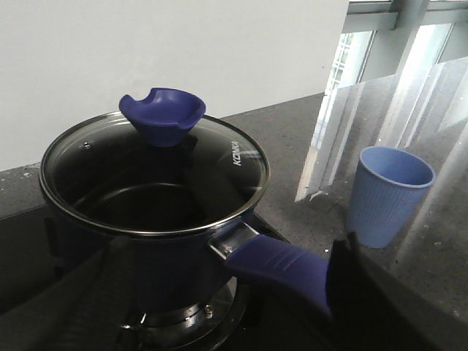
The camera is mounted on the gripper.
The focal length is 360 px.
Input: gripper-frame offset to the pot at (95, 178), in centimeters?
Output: 9.5 centimeters left, 2.8 centimeters down, 13.6 centimeters forward
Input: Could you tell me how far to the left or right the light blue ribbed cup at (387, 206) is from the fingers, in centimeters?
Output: 17.0 centimeters right
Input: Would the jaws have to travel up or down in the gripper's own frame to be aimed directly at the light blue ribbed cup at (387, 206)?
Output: down
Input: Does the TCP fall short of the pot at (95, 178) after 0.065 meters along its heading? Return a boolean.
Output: true
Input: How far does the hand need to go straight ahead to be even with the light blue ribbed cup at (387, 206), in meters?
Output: 0.250 meters
